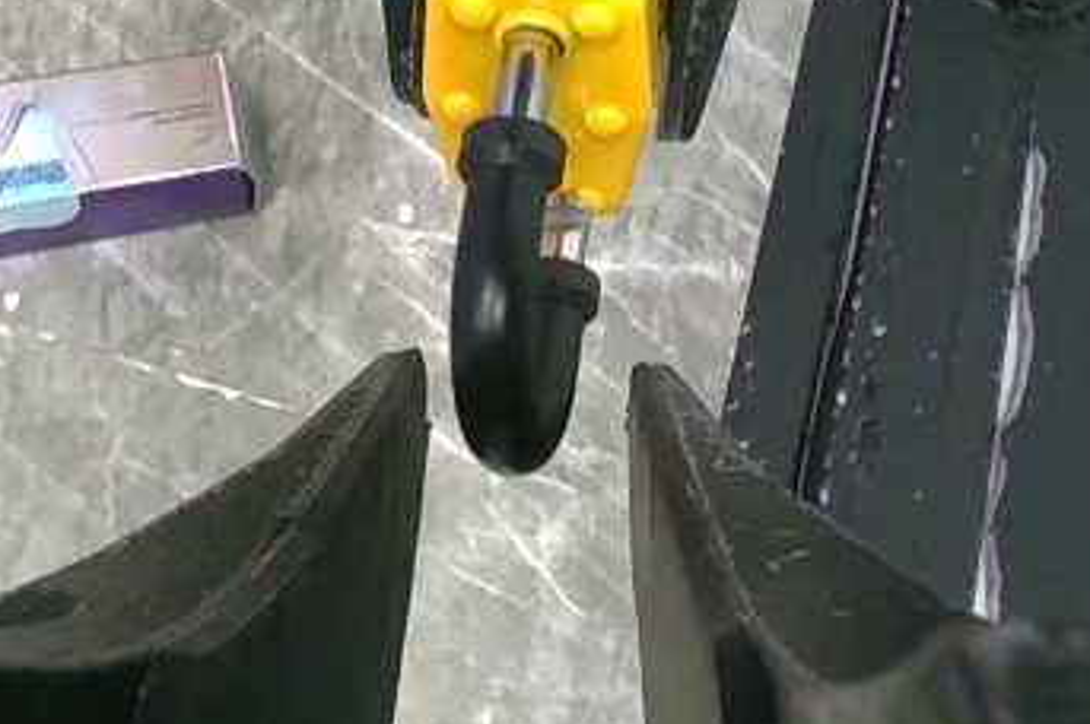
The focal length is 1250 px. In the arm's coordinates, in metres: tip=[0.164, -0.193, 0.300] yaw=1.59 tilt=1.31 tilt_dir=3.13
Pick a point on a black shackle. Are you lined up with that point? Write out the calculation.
Black shackle: pixel (513, 331)
Where the gripper would land if it went straight down: (528, 390)
Gap right in the picture ≈ -0.003 m
Gap up in the picture ≈ -0.005 m, after correcting for the viewing angle (in raw pixels, the point is above the landing spot)
Picture right, in the arm's axes = (cos(yaw), sin(yaw)) = (cos(1.59), sin(1.59)) = (-0.019, 1.000)
Picture up, in the arm's axes = (-sin(yaw), cos(yaw)) = (-1.000, -0.019)
Move = gap right × picture right + gap up × picture up = -0.003 × (-0.019, 1.000) + (-0.005) × (-1.000, -0.019) = (0.005, -0.003) m
Goal = tip + move = (0.164, -0.193) + (0.005, -0.003) = (0.169, -0.196) m
Distance to move = √(0.005² + (-0.003)²) = 0.006 m
Lined up (within 0.02 m)? 0.006 < 0.02, so yes
